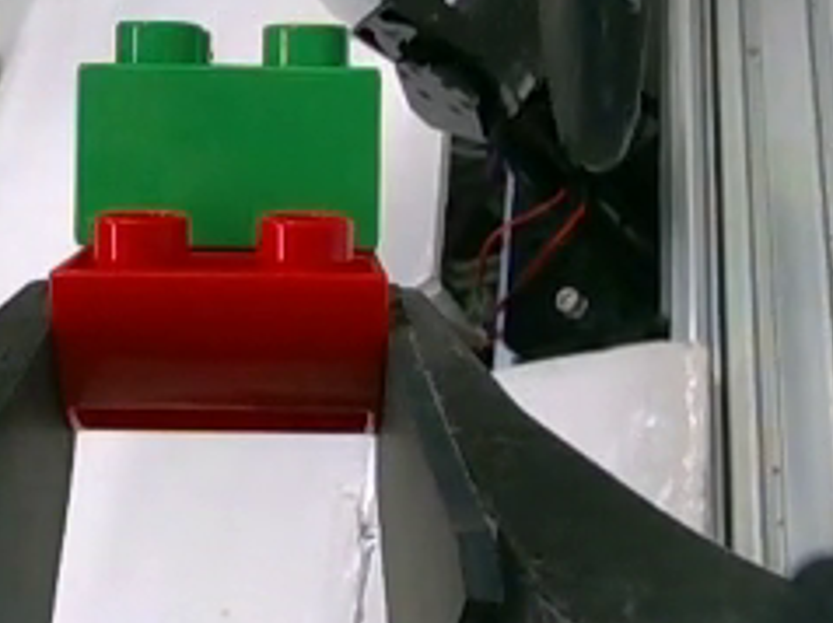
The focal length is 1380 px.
Which of the red brick at (218, 330) or the green brick at (229, 148) would a wiper moving downward from the image's top border reach sooner? the green brick
If every pixel's y were replaced by height minus y, which side would the red brick at (218, 330) land on, right or left? left
